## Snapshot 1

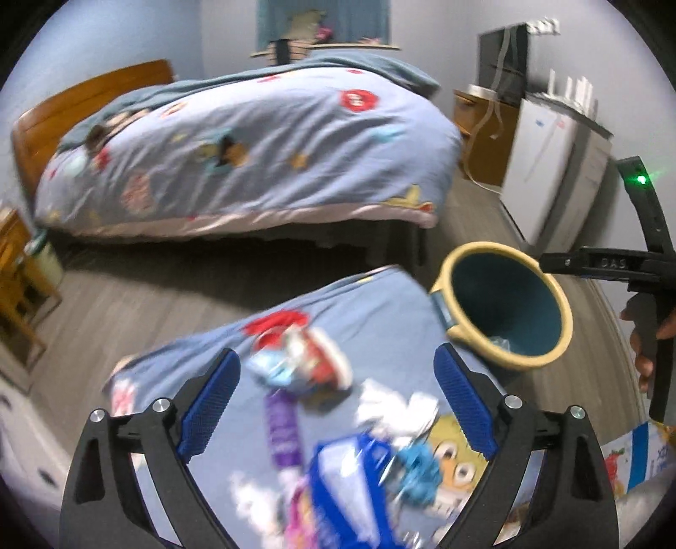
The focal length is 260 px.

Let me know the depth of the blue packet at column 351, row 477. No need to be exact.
18 centimetres.
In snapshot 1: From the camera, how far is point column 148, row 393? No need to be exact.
26 centimetres.
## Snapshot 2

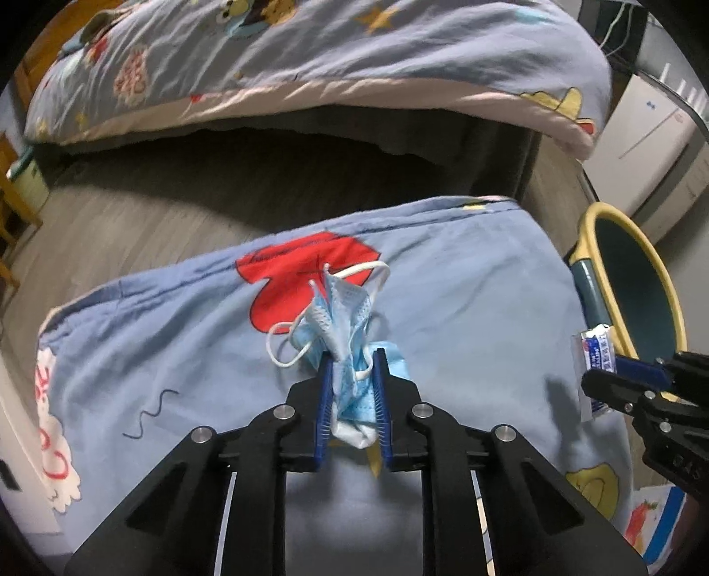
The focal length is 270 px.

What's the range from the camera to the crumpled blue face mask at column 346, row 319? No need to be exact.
11 centimetres.
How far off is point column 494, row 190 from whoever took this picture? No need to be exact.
37 centimetres.
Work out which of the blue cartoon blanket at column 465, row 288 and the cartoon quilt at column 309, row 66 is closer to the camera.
The blue cartoon blanket.
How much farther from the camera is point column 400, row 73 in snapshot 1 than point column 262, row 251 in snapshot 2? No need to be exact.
34 centimetres.
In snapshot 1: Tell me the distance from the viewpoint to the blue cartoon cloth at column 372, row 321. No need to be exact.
36 centimetres.
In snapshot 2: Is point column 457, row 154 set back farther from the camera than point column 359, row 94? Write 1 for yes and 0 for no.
1
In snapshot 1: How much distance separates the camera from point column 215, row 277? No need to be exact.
75 centimetres.
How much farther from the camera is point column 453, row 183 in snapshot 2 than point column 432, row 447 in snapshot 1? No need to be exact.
13 centimetres.
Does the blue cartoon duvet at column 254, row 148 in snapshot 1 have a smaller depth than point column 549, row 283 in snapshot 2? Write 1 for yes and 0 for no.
0
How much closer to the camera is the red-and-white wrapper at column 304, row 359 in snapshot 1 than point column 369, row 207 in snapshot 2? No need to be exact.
26 centimetres.
